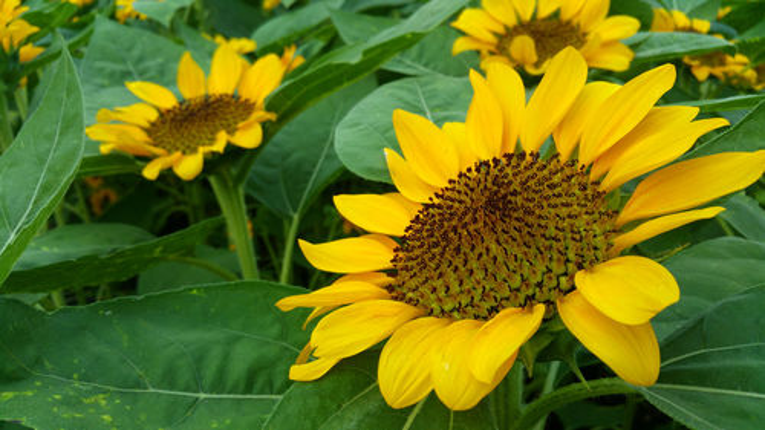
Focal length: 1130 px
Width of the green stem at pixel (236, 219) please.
Roughly 0.015 m
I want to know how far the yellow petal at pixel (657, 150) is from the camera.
Roughly 0.487 m
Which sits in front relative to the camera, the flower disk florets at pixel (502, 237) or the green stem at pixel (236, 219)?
The flower disk florets
